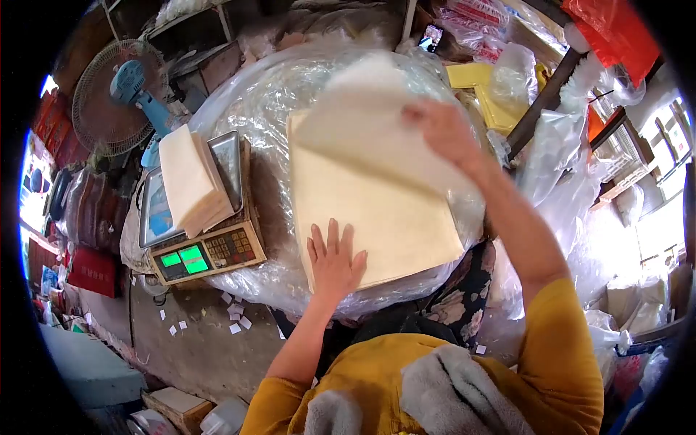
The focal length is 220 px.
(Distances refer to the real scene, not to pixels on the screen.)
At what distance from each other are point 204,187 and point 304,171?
235 mm

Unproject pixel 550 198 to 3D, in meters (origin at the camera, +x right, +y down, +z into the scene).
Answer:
(0.666, -0.051, 0.578)

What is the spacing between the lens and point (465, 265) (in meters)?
0.53

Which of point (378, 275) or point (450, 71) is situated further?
point (450, 71)

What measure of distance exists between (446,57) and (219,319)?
1523mm

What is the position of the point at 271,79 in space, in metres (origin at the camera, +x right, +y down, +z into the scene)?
(-0.329, -0.488, 0.660)

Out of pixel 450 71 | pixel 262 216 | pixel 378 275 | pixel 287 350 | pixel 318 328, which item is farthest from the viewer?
pixel 450 71

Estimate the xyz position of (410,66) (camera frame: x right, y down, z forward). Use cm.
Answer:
(16.7, -50.4, 63.3)

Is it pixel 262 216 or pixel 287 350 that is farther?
pixel 262 216

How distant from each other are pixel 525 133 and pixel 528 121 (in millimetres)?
32

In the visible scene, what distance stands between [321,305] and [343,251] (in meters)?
0.12

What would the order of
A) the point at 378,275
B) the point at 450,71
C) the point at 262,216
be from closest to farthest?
the point at 378,275
the point at 262,216
the point at 450,71

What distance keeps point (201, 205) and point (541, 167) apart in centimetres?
63.5

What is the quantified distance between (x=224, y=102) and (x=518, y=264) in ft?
2.94

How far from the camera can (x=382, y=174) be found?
1.635 feet

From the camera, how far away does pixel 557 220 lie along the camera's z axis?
1.885 ft

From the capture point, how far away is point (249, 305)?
32.73 inches

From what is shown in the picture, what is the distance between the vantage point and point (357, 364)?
322 mm

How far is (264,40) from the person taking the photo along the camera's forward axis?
65.2cm

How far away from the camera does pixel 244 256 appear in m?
0.44

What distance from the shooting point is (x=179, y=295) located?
0.79m

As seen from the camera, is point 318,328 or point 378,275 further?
point 378,275

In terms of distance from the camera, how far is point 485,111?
52.7cm
